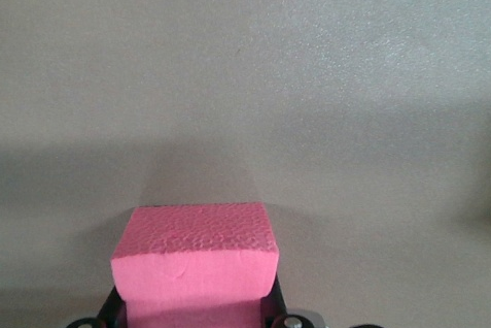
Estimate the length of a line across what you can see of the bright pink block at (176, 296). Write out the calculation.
True span ≈ 4.7 cm
Edge pixels: (121, 296), (261, 296)
Apparent span = 261 − 121 = 140 px
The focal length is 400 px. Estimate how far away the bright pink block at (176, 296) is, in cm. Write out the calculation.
Distance = focal length × true span / apparent span = 400 × 4.7 / 140 = 13.4 cm
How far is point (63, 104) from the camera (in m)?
0.183
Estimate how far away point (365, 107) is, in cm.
18.3
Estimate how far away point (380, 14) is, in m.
0.178
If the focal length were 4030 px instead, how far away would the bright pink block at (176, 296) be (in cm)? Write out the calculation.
Distance = focal length × true span / apparent span = 4030 × 4.7 / 140 = 135.3 cm
